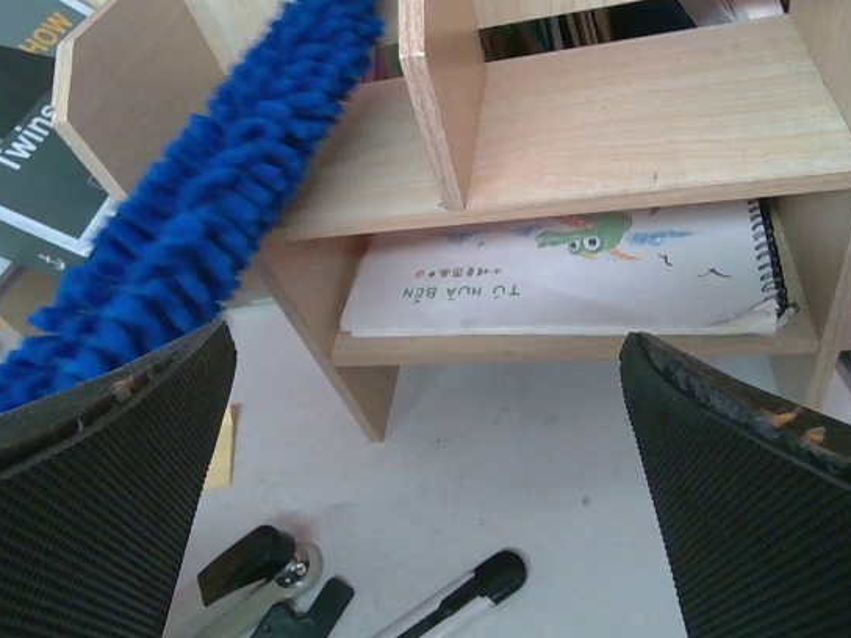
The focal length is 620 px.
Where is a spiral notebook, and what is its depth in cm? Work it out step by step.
Location: (687, 269)
Edge pixels: (358, 270), (779, 267)
Apparent size = √((779 − 358)² + (270 − 267)²) = 421 px
Actual size ≈ 28.4 cm
Depth = focal length × actual size ÷ apparent size = 620 × 28.4 ÷ 421 = 41.8 cm
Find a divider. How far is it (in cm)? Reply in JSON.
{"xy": [440, 35], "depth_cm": 28.6}
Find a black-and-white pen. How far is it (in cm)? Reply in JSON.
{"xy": [495, 579], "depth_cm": 41.5}
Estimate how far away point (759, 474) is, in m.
0.088
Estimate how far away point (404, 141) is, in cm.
37.4
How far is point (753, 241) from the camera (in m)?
0.383
